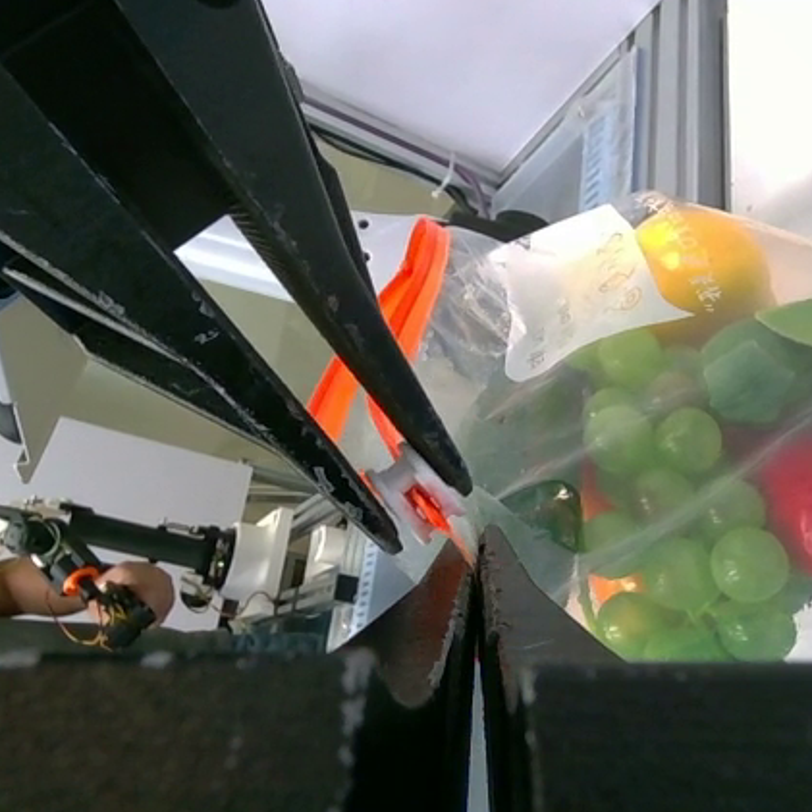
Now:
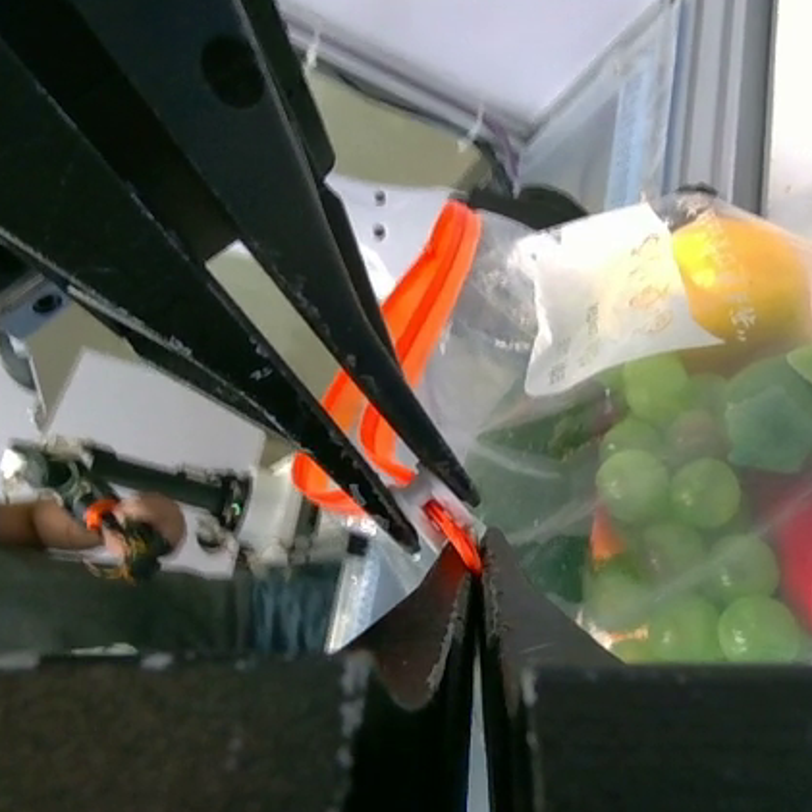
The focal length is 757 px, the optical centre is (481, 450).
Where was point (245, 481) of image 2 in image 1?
[230, 535]
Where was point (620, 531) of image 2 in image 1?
[609, 486]
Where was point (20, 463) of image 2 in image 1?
[2, 529]
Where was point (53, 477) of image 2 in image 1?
[32, 540]
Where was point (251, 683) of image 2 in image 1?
on the gripper
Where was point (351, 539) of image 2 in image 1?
[340, 579]
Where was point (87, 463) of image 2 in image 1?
[65, 521]
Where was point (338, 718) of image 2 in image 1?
on the gripper
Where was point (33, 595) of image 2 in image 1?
hidden
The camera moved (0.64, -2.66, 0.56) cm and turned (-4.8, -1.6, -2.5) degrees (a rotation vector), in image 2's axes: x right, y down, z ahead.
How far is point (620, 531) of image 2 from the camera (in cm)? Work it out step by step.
In image 1: (609, 486)
Lens distortion: small
Corrected for the turn = (609, 486) rotated by (4.8, 1.6, 2.5) degrees = (630, 429)
Shift in y = 429 − 531 = -102 px
Pixels from centre = 429 − 450 = -21 px
Depth = (focal length × move down − pixels from centre × move ahead) / shift = (757 × (-2.66) − (-21) × 0.56) / (-102) = (-2013.62 − (-11.76)) / (-102) = -2001.86 / (-102) = 19.6 cm
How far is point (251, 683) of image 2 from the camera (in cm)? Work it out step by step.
In image 1: it moves with the camera, so can't triangulate
Depth by eye ≈ 3.4 cm
